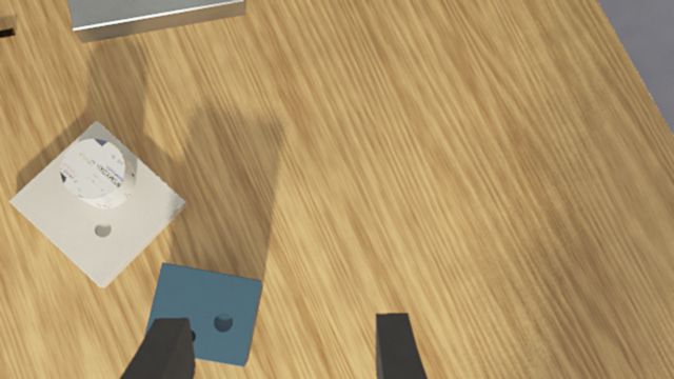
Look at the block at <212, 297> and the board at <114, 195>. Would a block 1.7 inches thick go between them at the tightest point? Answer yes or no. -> no
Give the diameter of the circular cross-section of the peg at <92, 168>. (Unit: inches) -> roughly 1.6 inches
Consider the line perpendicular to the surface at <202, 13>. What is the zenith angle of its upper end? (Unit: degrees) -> roughly 89 deg
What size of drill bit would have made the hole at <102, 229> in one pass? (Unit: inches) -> roughly 0.4 inches
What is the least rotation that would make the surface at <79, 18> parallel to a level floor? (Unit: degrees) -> roughly 0 deg
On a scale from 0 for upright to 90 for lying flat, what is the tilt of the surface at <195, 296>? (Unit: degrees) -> roughly 90 deg
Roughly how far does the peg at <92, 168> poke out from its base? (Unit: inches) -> roughly 1.3 inches
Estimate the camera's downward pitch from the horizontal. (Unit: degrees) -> roughly 77 deg
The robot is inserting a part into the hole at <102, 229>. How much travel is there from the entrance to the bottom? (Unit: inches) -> roughly 0.2 inches
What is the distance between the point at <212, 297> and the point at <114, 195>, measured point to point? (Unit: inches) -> roughly 3.9 inches
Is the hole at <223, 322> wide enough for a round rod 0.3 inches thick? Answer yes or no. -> yes
